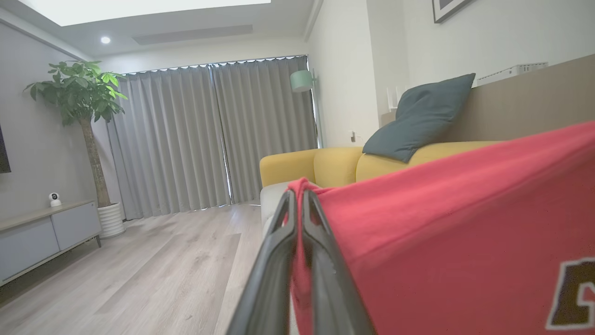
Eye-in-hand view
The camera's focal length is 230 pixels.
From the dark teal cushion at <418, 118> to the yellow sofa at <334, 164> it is 0.86 m.
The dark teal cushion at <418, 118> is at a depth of 0.98 m.
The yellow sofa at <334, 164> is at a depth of 1.79 m.
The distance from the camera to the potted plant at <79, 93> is 2.26 m.
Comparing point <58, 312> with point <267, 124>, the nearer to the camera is point <58, 312>.
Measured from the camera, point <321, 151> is 2.43 m away.
